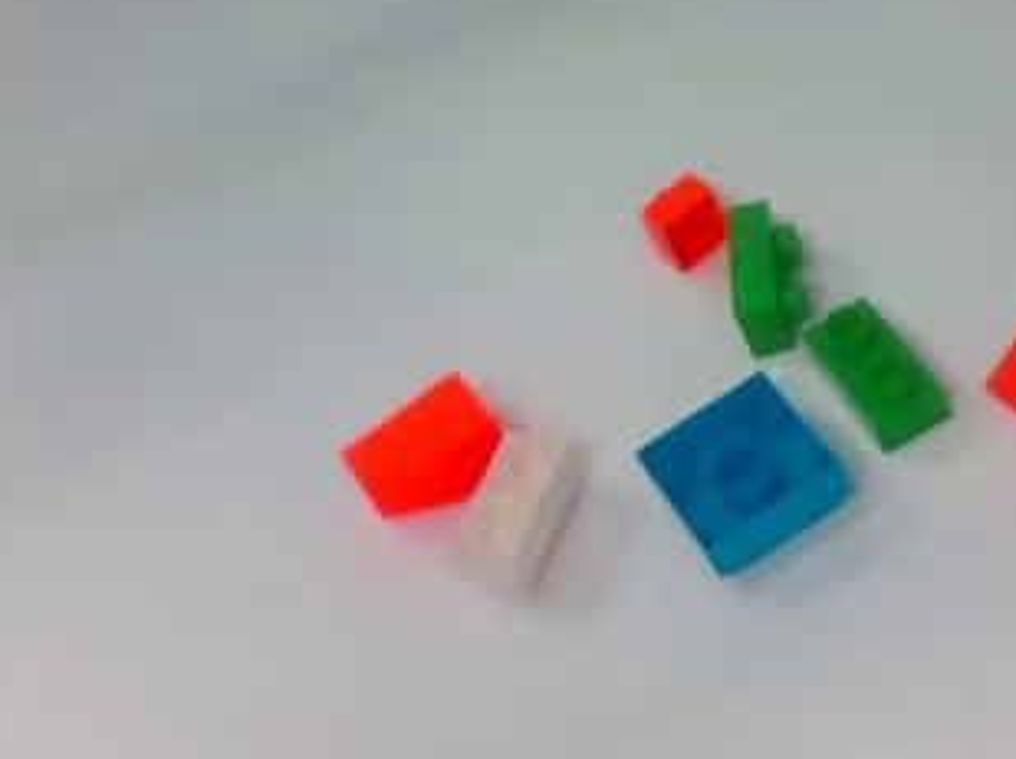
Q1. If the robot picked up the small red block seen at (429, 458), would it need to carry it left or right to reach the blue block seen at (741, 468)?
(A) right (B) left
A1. A

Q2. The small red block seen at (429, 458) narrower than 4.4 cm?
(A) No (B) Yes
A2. B

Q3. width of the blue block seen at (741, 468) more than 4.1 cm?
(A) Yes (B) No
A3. B

